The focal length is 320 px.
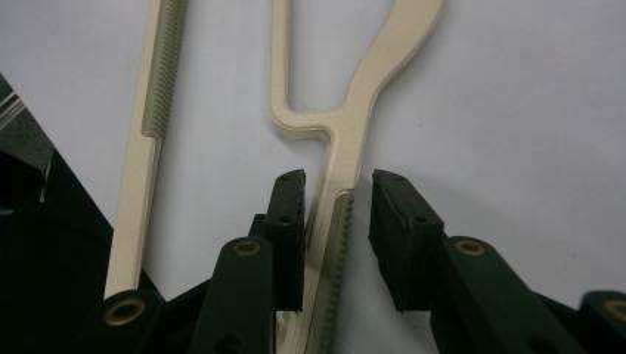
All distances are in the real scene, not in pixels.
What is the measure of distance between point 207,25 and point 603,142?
0.526ft

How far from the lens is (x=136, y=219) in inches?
4.86

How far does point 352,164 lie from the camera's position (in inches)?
4.43

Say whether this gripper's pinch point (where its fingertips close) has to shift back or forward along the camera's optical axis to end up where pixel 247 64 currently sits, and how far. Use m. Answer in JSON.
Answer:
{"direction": "forward", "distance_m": 0.025}

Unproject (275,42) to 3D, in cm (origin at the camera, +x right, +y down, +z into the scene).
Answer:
(-1.5, -5.6, 13.4)

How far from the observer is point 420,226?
6.8cm

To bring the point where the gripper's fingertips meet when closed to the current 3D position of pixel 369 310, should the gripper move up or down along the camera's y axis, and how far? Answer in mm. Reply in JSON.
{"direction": "down", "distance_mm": 36}

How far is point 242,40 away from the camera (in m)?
0.141

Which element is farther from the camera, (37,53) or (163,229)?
(37,53)

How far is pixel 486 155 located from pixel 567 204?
0.028 metres

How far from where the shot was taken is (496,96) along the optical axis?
11.4 centimetres

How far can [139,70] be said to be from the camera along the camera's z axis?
5.56 inches

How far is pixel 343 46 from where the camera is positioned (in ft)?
0.429

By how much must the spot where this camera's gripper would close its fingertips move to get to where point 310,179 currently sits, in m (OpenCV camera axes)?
(-0.009, -0.006, 0.006)

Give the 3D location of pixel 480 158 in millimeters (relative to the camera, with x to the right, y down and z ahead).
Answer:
(57, -6, 109)

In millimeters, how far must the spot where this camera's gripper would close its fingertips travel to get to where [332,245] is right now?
18

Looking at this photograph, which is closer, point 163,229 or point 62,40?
point 163,229

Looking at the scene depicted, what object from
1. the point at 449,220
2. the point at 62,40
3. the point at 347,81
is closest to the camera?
the point at 449,220

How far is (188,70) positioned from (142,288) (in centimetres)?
9.3

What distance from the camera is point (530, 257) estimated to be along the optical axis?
3.87 inches

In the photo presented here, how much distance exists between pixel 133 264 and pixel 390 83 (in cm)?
11.8

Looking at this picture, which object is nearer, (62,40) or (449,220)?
(449,220)

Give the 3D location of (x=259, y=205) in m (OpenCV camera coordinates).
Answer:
(-0.020, 0.011, 0.119)

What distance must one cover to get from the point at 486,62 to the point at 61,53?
196 millimetres

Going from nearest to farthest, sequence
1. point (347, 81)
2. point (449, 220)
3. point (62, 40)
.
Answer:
point (449, 220)
point (347, 81)
point (62, 40)

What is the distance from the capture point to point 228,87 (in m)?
0.136

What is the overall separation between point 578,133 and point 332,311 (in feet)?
0.326
